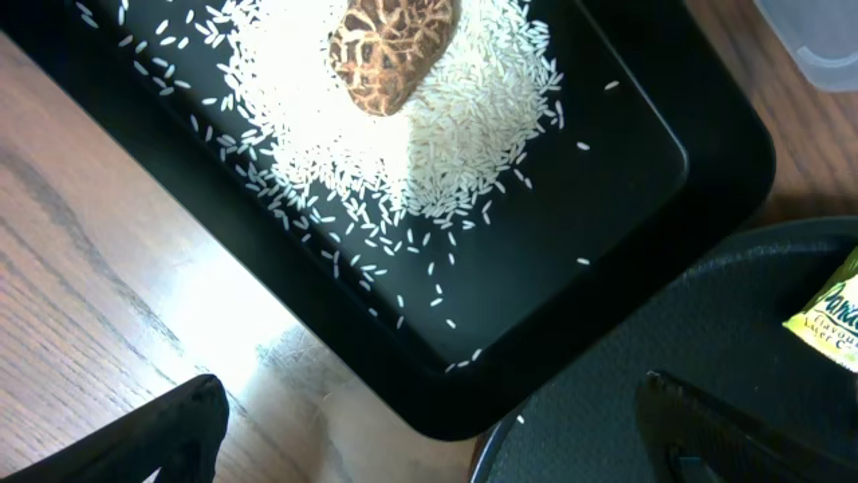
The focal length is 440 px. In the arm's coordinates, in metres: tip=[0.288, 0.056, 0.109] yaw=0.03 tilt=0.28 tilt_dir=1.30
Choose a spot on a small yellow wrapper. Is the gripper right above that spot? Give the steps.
Small yellow wrapper: pixel (823, 324)
Spot straight below the gripper: (409, 266)
Gap right in the picture: about 0.208 m
Gap up in the picture: about -0.028 m
Picture right, in the arm's axes = (cos(yaw), sin(yaw)) = (cos(0.03), sin(0.03)) = (1.000, 0.030)
Picture up, in the arm's axes = (-sin(yaw), cos(yaw)) = (-0.030, 1.000)
Move = gap right * picture right + gap up * picture up = 0.208 * (1.000, 0.030) + (-0.028) * (-0.030, 1.000) = (0.209, -0.022) m
New position = tip + move = (0.288, 0.056) + (0.209, -0.022) = (0.497, 0.034) m
Distance to move = sqrt(0.209^2 + (-0.022)^2) = 0.210 m
Lined up (within 0.02 m)? 0.210 >= 0.02, so no
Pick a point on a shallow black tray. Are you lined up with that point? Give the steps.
Shallow black tray: pixel (636, 201)
Spot straight below the gripper: (409, 266)
Gap right in the picture: about 0.110 m
Gap up in the picture: about 0.032 m
Picture right, in the arm's axes = (cos(yaw), sin(yaw)) = (cos(0.03), sin(0.03)) = (1.000, 0.030)
Picture up, in the arm's axes = (-sin(yaw), cos(yaw)) = (-0.030, 1.000)
Move = gap right * picture right + gap up * picture up = 0.110 * (1.000, 0.030) + 0.032 * (-0.030, 1.000) = (0.109, 0.035) m
New position = tip + move = (0.288, 0.056) + (0.109, 0.035) = (0.397, 0.091) m
Distance to move = sqrt(0.109^2 + 0.035^2) = 0.114 m
Lined up (within 0.02 m)? 0.114 >= 0.02, so no
